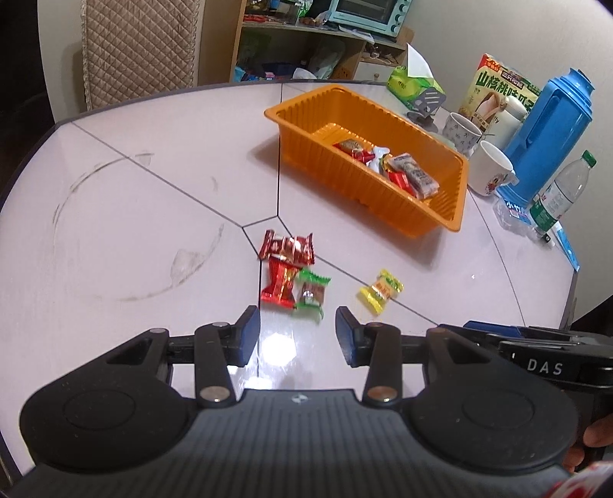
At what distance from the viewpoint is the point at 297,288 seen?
27.0 cm

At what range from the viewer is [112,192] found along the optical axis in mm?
289

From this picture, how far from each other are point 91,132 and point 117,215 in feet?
0.679

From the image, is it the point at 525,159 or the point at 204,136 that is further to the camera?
the point at 525,159

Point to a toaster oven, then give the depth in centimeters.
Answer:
[367, 15], 97.9 centimeters

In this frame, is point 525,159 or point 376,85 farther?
point 376,85

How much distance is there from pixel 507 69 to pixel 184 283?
82.1 cm

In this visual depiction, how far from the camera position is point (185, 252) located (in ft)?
0.888

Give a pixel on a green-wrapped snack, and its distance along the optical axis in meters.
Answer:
(312, 293), 0.258 meters

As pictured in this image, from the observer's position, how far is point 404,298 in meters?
0.299

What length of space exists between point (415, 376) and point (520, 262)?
13.07 inches

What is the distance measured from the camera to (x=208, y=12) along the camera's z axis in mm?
869

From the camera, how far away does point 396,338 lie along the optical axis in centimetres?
8.9

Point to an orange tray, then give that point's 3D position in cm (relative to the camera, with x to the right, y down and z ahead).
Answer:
(302, 111), at (0.4, -19.2, 39.1)

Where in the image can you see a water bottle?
(563,191)

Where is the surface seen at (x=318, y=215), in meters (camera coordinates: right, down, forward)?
(0.023, -0.032, 0.342)

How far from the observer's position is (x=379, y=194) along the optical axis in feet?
1.087

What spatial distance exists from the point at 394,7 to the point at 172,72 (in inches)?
41.80

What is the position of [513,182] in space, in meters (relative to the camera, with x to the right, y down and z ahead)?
(0.464, -0.130, 0.482)

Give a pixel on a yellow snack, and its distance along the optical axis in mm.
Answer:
(381, 289), 283 mm

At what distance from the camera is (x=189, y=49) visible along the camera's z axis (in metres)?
0.823

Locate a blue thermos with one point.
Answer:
[548, 134]

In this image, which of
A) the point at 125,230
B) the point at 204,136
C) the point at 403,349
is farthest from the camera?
the point at 204,136
